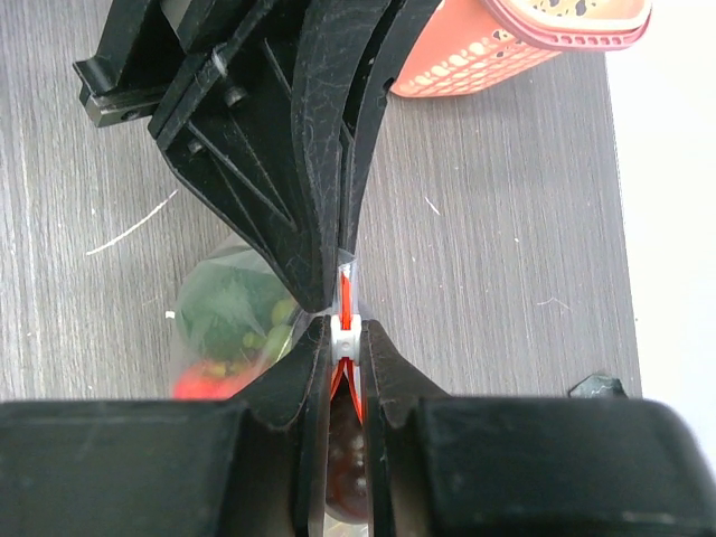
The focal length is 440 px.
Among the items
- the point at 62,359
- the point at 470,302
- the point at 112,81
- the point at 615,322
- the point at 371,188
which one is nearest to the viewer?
the point at 112,81

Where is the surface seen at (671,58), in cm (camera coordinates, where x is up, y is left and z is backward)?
(27.8, -41.3, -56.2)

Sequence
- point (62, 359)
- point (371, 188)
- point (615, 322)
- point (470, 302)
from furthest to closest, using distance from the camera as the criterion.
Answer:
1. point (615, 322)
2. point (470, 302)
3. point (371, 188)
4. point (62, 359)

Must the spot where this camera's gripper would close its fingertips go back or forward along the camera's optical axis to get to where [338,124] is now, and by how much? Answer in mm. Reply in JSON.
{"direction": "back", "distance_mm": 29}

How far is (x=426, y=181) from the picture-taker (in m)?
0.452

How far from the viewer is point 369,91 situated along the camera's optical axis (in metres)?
0.124

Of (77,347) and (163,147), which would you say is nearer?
(163,147)

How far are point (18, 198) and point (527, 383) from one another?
1.655 ft

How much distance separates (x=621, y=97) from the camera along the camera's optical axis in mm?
617

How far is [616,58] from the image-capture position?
2.027 ft

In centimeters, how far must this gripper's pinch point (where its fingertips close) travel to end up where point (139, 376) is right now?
23.8

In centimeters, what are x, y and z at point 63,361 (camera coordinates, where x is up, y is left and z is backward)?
(-6.1, 19.9, -30.0)

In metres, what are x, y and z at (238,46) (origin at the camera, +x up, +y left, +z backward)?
(0.054, 0.027, -0.103)

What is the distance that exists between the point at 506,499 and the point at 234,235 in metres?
0.346

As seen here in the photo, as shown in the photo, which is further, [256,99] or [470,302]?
[470,302]

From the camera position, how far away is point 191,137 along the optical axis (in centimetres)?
14.1

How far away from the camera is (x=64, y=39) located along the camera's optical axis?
0.313 m

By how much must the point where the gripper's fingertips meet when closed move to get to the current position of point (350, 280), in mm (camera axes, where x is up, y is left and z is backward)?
(16, -2, 0)

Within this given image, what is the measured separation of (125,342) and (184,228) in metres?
0.095

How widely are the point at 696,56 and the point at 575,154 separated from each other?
181 mm

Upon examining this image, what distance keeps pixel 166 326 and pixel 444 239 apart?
0.916 feet

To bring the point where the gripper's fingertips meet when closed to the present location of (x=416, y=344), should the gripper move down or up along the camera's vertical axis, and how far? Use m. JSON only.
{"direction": "down", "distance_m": 0.051}

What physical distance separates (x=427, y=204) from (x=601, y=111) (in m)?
0.338

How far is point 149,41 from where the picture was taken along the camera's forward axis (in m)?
0.113

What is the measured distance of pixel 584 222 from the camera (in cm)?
56.5

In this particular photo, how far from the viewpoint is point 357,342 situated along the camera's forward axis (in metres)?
0.129

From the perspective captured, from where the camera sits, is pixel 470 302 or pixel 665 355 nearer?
pixel 470 302
